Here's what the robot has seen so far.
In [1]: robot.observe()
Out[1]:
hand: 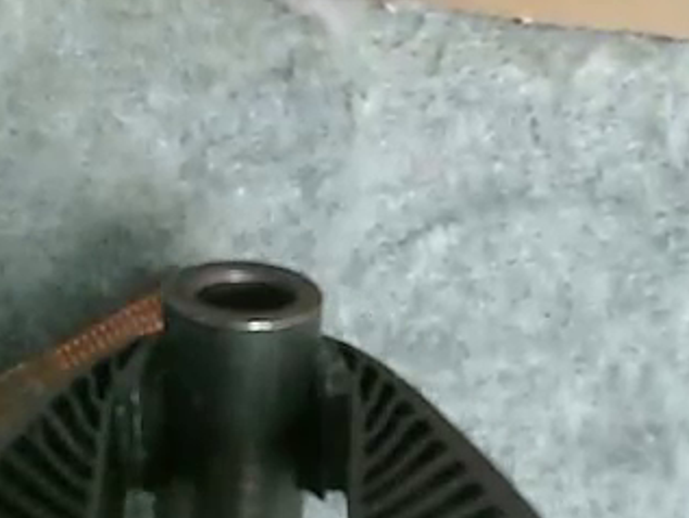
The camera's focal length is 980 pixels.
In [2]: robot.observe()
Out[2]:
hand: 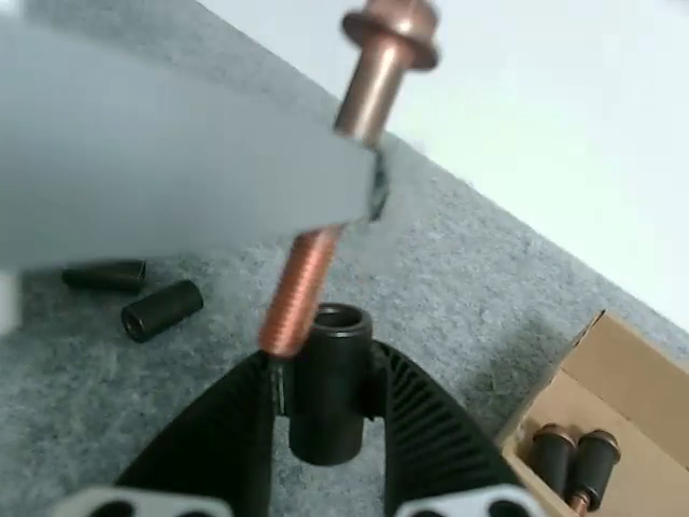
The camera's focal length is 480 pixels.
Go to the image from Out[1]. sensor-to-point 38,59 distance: 0.166 meters
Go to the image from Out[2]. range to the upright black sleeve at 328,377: 0.112 meters
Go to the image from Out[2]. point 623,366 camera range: 0.287 meters
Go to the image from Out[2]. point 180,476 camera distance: 0.077 meters
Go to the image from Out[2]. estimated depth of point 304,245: 0.093 meters
